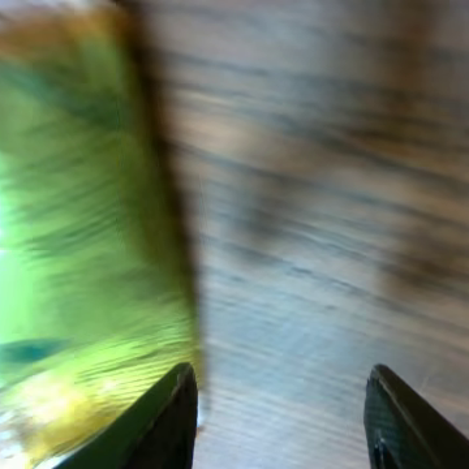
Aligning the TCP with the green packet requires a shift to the left.
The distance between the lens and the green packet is 4.0 inches.
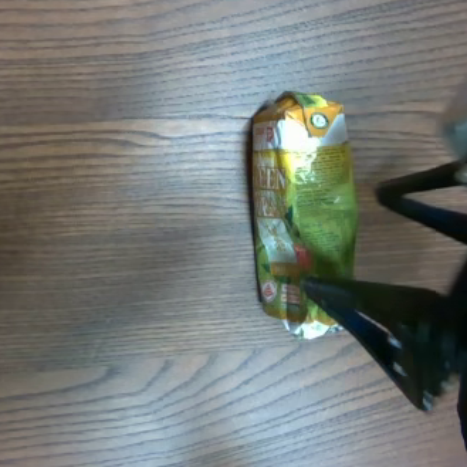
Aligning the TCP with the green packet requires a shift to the right.
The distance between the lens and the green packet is 10.2 inches.
